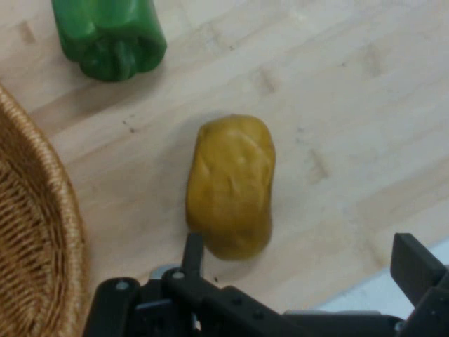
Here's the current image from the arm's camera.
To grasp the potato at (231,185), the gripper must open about 5.1cm.
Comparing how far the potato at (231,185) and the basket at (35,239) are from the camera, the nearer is the potato.
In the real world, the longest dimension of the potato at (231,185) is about 9.2cm.
